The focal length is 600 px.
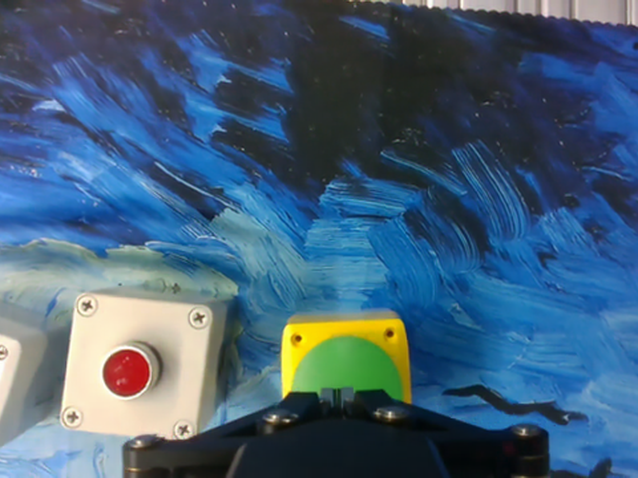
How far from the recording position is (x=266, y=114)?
0.409 metres

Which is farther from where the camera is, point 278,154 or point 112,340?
point 278,154

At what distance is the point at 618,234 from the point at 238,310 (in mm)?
262

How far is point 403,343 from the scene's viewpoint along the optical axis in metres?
0.338

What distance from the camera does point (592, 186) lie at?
402 millimetres

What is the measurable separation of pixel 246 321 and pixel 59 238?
0.447 ft

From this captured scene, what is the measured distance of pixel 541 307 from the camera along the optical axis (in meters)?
0.401

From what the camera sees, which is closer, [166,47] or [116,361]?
[116,361]

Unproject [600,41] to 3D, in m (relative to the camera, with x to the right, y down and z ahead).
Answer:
(0.192, -0.135, 0.403)

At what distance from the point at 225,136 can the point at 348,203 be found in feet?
0.313

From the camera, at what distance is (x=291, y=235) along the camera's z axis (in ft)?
1.334

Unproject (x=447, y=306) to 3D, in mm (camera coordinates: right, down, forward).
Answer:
(87, 45, 402)

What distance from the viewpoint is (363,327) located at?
337mm

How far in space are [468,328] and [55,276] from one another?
0.914ft

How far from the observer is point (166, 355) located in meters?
0.326

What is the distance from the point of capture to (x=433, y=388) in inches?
15.81

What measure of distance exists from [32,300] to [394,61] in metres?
0.291

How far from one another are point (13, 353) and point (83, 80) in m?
0.185

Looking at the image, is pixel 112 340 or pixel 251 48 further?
pixel 251 48

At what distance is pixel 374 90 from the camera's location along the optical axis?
0.407 m

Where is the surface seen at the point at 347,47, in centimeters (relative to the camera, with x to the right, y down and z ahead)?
(2.0, -13.1, 40.8)
